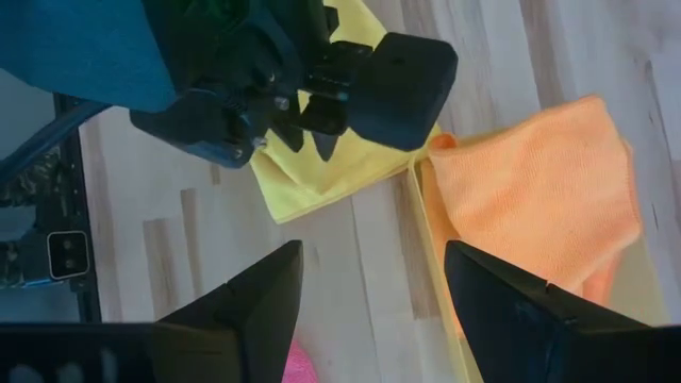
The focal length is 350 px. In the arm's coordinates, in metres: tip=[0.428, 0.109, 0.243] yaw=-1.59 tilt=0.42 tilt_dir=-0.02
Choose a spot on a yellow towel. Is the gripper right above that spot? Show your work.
Yellow towel: at (305, 182)
Spot straight below the gripper: (351, 226)
Error right in the picture ≈ -0.046 m
Error up in the picture ≈ 0.043 m
Picture right, in the arm's axes = (cos(yaw), sin(yaw)) = (cos(-1.59), sin(-1.59)) = (-0.019, -1.000)
Picture up, in the arm's axes = (-sin(yaw), cos(yaw)) = (1.000, -0.019)
Move = error right * picture right + error up * picture up = -0.046 * (-0.019, -1.000) + 0.043 * (1.000, -0.019) = (0.044, 0.045) m
Goal = tip + move = (0.428, 0.109) + (0.044, 0.045) = (0.472, 0.154) m
Distance to move = sqrt(0.044^2 + 0.045^2) = 0.063 m
Lined up (within 0.02 m)? 0.063 >= 0.02, so no
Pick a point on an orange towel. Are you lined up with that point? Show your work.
Orange towel: at (528, 190)
Spot straight below the gripper: (351, 226)
Error right in the picture ≈ 0.145 m
Error up in the picture ≈ 0.033 m
Picture right, in the arm's axes = (cos(yaw), sin(yaw)) = (cos(-1.59), sin(-1.59)) = (-0.019, -1.000)
Picture up, in the arm's axes = (-sin(yaw), cos(yaw)) = (1.000, -0.019)
Move = error right * picture right + error up * picture up = 0.145 * (-0.019, -1.000) + 0.033 * (1.000, -0.019) = (0.030, -0.146) m
Goal = tip + move = (0.428, 0.109) + (0.030, -0.146) = (0.458, -0.037) m
Distance to move = sqrt(0.030^2 + (-0.146)^2) = 0.149 m
Lined up (within 0.02 m)? 0.149 >= 0.02, so no
